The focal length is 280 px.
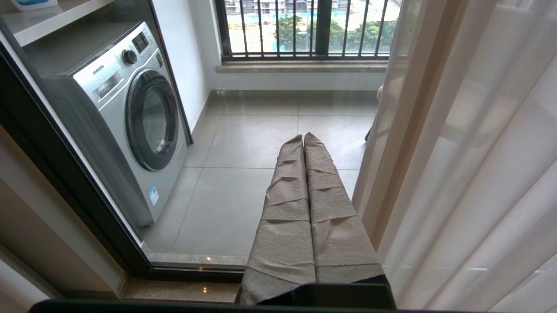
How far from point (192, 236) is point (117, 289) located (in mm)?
356

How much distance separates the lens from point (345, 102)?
6.516 ft

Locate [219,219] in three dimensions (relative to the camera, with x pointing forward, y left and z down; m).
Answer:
(1.397, 0.308, 0.286)

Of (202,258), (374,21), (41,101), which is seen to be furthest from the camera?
(374,21)

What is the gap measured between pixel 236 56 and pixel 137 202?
50.58 inches

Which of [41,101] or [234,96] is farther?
[234,96]

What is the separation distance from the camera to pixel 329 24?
1862 millimetres

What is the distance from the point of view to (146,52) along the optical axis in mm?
1202

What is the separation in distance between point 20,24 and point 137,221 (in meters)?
0.862

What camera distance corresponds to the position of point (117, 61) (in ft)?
3.388

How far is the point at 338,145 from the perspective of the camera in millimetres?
1712

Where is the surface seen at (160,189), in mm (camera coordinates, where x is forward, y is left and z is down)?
(1355, 583, 134)

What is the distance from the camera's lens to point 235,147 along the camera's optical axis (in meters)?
1.728

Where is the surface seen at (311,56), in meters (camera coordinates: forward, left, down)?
(2.011, -0.212, -0.754)

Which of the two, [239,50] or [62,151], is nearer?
[62,151]

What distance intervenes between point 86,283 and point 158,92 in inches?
32.71

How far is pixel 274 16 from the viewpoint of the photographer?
1852 mm

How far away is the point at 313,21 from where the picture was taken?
6.088 feet

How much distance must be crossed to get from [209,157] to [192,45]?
2.426 feet

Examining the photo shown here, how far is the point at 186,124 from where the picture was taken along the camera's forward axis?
1671mm

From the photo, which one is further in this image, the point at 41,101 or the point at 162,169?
the point at 162,169

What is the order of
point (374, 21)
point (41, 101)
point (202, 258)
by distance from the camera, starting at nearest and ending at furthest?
point (41, 101) < point (202, 258) < point (374, 21)

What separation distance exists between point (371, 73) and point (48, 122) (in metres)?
1.787
